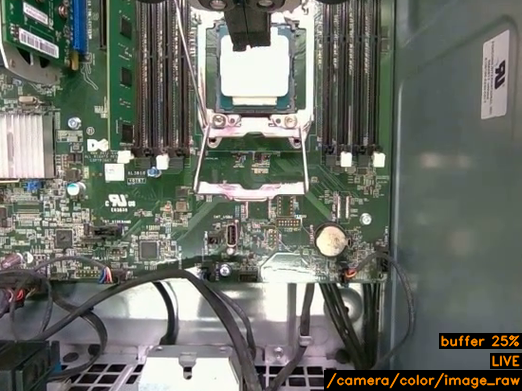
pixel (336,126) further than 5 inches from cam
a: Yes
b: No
a
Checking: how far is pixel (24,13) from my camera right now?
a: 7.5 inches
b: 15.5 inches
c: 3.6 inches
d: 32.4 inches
a
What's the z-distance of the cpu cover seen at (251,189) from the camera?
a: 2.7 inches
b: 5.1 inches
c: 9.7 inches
c
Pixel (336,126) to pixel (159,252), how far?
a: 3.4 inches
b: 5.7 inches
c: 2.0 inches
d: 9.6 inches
b
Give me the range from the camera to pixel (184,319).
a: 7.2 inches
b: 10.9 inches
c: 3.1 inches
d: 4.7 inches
b
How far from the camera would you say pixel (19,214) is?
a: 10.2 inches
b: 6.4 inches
a
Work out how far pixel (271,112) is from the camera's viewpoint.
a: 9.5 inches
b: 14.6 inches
a
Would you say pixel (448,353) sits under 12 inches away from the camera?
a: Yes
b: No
a
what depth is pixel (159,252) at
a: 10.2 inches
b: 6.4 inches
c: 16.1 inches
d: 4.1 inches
a
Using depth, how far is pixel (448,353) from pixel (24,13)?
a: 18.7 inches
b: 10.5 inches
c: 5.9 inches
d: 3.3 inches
b
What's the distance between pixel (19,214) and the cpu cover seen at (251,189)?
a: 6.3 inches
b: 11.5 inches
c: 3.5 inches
a
